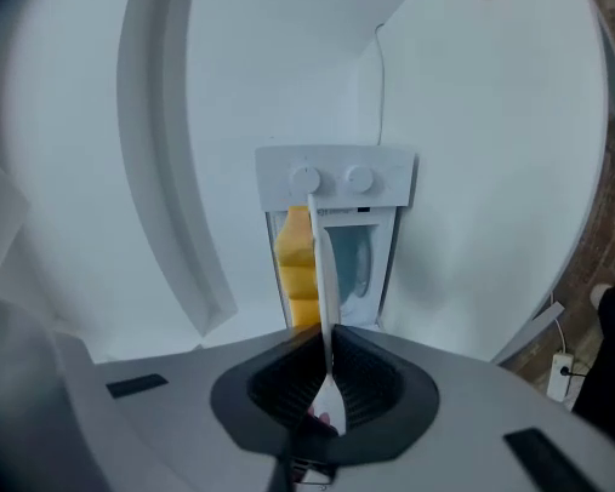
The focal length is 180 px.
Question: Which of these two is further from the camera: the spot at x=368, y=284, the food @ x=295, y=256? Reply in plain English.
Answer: Comparing the food @ x=295, y=256 and the spot at x=368, y=284, the more distant object is the spot at x=368, y=284.

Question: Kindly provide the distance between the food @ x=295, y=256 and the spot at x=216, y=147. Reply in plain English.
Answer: The 3D distance between the food @ x=295, y=256 and the spot at x=216, y=147 comes to 623 millimetres.

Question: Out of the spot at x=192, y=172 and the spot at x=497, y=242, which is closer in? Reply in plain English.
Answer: Comparing the spot at x=192, y=172 and the spot at x=497, y=242, the smaller distance from the camera belongs to the spot at x=497, y=242.

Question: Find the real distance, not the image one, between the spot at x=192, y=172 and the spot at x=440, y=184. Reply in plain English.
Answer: The straight-line distance between the spot at x=192, y=172 and the spot at x=440, y=184 is 720 millimetres.

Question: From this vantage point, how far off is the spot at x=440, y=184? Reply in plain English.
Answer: Seen from the camera, the spot at x=440, y=184 lies at a depth of 202 millimetres.

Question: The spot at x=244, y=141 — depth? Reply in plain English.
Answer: Looking through the camera, the spot at x=244, y=141 is about 532 millimetres away.

